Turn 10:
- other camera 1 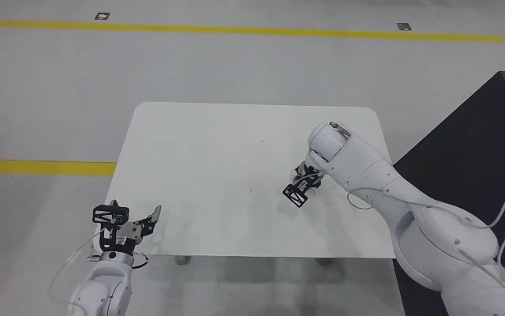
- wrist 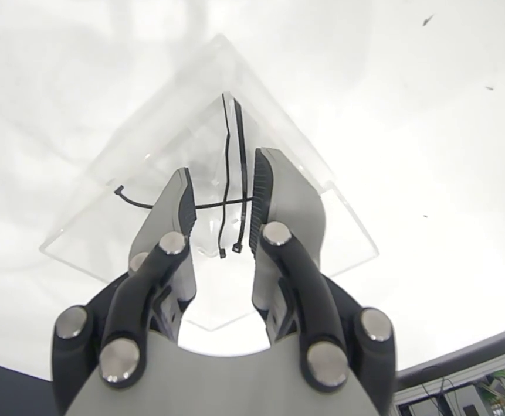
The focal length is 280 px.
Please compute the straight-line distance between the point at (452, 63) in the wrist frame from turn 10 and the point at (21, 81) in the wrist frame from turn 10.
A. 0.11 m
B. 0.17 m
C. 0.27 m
B
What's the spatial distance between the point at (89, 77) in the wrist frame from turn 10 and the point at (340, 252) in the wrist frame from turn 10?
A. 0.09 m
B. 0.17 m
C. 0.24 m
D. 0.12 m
B
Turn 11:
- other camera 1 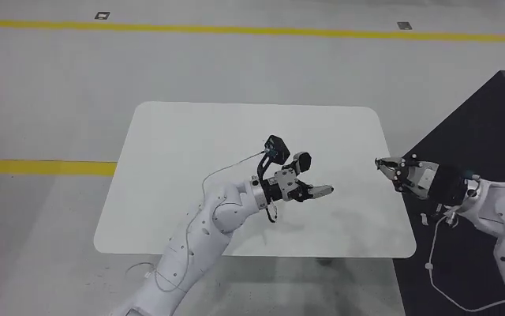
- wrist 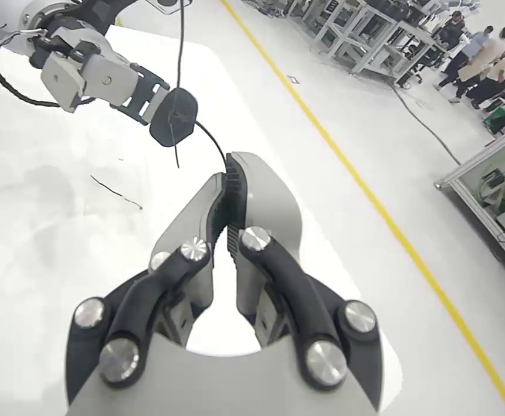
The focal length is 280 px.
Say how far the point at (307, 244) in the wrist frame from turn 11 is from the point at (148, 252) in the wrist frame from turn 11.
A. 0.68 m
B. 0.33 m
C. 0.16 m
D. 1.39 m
B
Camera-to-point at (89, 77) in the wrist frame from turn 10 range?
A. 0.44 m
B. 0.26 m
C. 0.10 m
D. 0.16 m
C
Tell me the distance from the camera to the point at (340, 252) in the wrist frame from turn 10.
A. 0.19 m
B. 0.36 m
A
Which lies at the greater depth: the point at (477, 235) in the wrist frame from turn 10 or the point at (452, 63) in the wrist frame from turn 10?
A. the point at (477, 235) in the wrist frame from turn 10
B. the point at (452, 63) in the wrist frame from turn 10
A
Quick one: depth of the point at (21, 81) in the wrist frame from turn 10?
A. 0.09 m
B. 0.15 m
A
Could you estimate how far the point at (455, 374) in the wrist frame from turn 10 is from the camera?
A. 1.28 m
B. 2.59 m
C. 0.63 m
B
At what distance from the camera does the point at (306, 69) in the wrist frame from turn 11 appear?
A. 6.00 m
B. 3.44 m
B
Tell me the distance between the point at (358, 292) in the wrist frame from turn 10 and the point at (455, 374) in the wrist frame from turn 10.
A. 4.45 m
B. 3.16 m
B
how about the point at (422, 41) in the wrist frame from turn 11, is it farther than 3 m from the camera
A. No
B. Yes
B
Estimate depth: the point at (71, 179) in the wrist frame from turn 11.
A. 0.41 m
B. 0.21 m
A
